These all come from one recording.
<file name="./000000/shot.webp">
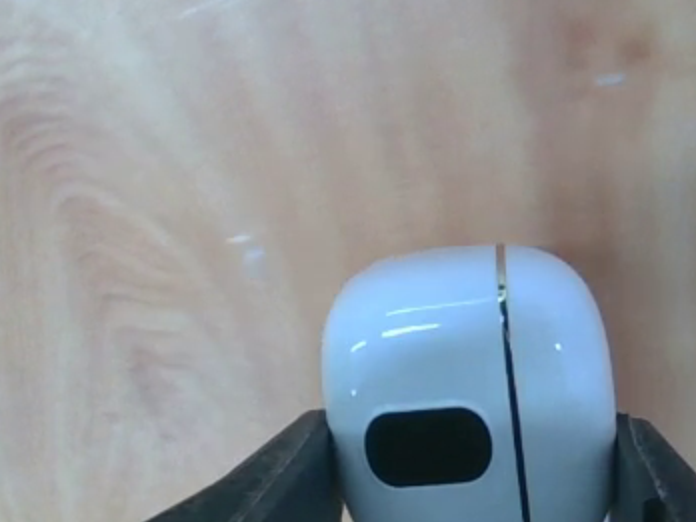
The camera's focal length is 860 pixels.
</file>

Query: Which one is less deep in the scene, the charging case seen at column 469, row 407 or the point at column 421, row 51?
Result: the charging case seen at column 469, row 407
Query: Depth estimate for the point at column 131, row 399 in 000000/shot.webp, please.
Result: 18.4 cm
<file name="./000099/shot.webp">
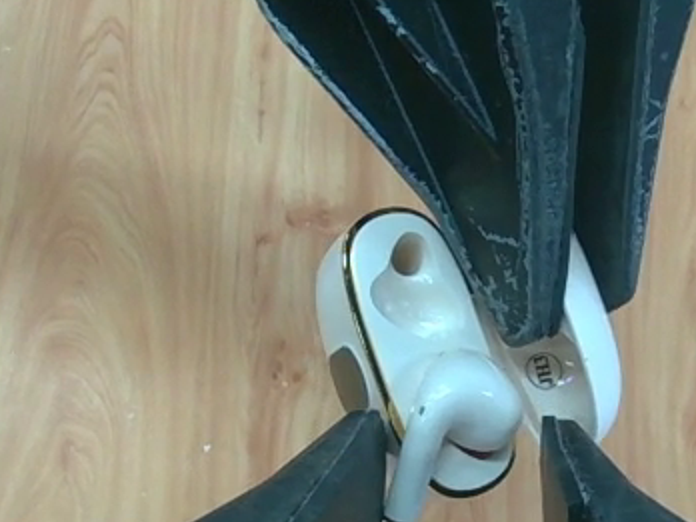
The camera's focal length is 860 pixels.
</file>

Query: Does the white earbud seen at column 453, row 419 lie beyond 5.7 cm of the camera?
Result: yes
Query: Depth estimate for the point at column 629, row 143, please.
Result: 13.3 cm
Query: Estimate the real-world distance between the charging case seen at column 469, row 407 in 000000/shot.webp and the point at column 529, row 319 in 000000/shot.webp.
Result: 1.6 cm
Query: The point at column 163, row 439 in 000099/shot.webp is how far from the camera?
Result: 44.6 cm
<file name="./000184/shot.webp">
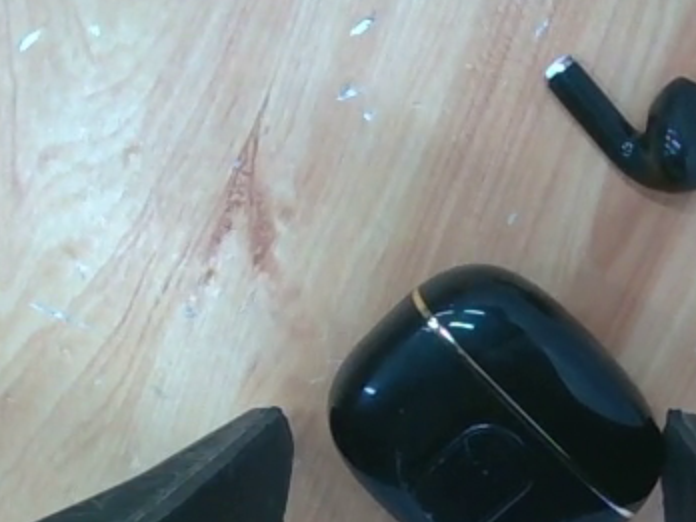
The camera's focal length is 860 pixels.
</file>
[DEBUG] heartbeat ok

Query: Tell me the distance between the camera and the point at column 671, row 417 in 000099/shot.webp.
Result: 50.6 cm
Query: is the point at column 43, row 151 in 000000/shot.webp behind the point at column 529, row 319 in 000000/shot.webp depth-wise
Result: yes
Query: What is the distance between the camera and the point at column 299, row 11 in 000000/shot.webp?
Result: 16.8 cm
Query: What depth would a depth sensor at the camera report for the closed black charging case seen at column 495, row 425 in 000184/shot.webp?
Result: 13.1 cm
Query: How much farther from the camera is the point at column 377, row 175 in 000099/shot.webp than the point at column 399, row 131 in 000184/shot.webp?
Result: 36.8 cm
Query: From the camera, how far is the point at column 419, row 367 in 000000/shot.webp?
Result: 12.4 cm
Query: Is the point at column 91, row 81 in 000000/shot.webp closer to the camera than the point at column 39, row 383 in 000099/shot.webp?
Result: yes
